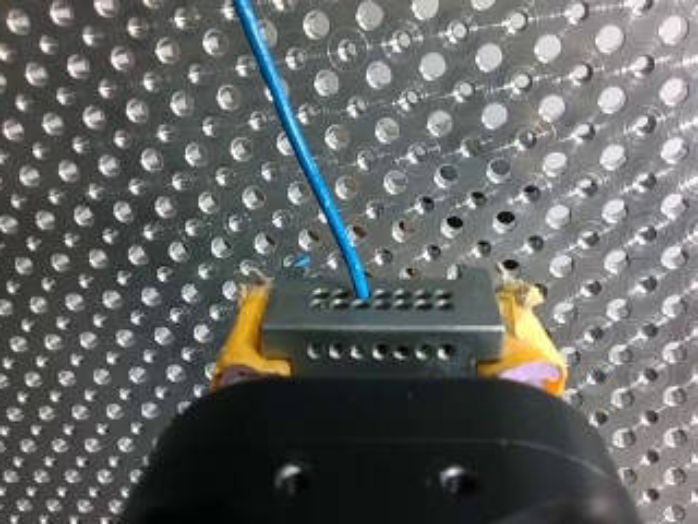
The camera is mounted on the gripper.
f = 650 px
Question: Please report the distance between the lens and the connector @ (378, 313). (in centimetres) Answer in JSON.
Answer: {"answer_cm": 11.9}

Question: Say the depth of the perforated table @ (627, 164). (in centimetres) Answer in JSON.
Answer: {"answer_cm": 23.0}

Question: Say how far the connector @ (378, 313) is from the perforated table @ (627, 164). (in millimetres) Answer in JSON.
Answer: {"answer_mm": 152}

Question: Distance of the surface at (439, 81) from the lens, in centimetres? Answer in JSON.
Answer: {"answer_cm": 23.5}

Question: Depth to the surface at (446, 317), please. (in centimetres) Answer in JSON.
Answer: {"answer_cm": 11.6}

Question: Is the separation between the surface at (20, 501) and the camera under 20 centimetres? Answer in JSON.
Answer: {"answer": false}

